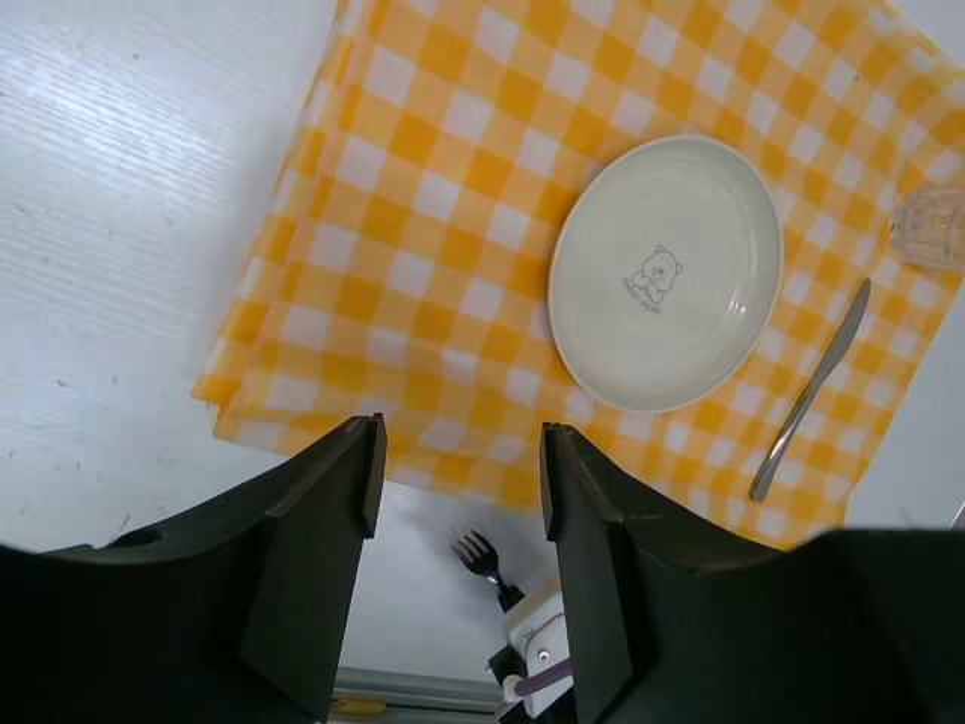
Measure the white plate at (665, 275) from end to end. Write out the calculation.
Actual size ~ 19.7 cm
Edge pixels: (631, 409), (699, 138)
Apparent size = sqrt((699 - 631)**2 + (409 - 138)**2) = 279 px
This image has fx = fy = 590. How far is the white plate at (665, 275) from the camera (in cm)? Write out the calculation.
Distance from the camera = focal length * actual size / apparent size = 590 * 19.7 / 279 = 41.7 cm
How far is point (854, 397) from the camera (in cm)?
55.2
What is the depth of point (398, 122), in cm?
34.1
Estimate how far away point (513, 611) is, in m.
0.334
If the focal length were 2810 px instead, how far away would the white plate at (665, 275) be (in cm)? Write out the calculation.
Distance from the camera = focal length * actual size / apparent size = 2810 * 19.7 / 279 = 198.4 cm
